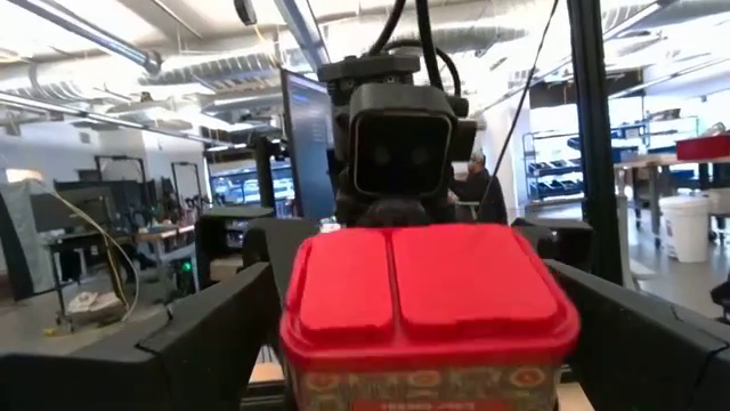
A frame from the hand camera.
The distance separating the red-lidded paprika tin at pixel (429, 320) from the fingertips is 34 mm.
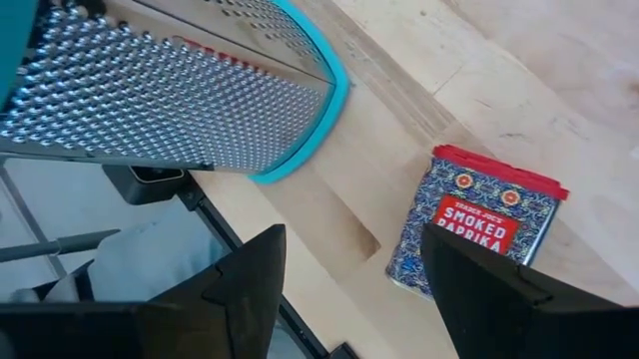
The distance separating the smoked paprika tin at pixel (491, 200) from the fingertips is 85 mm.
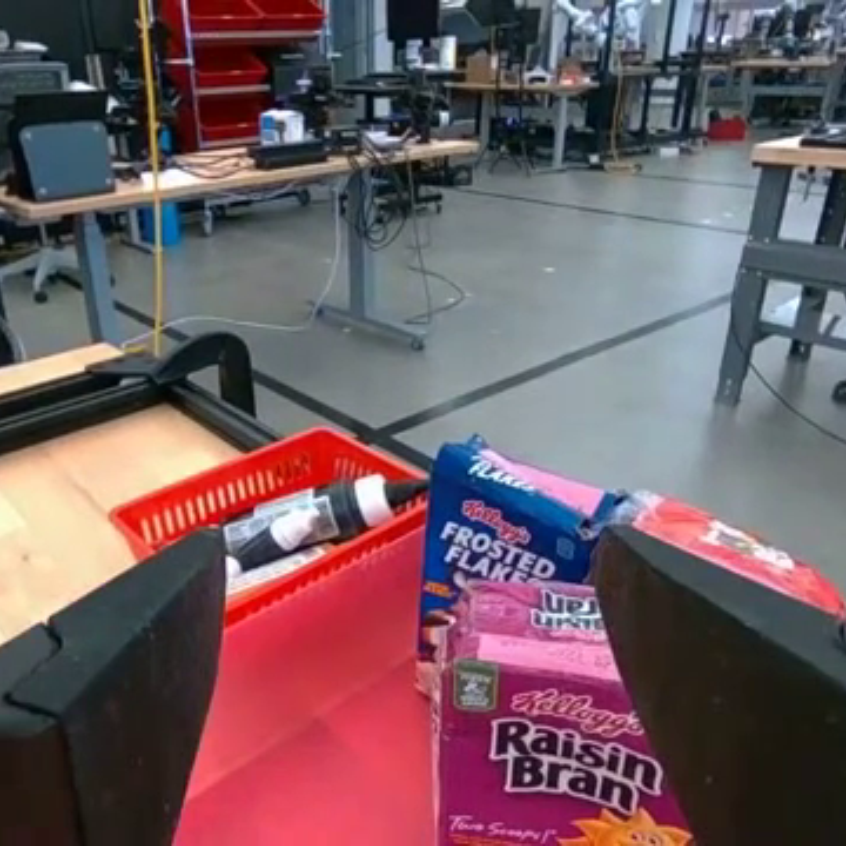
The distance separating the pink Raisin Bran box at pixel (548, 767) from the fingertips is 139 mm.
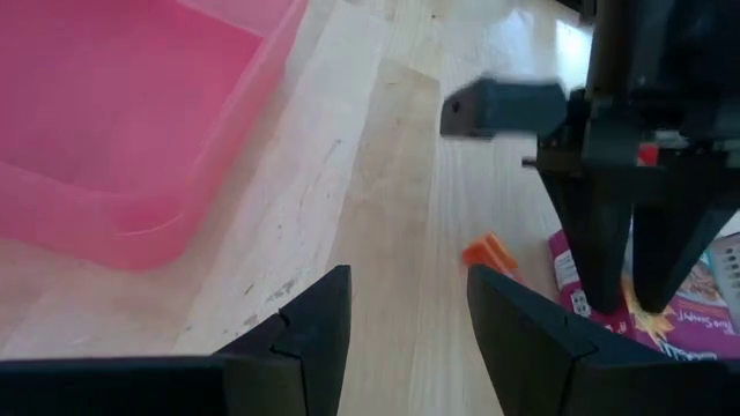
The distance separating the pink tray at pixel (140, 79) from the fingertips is 175 mm.
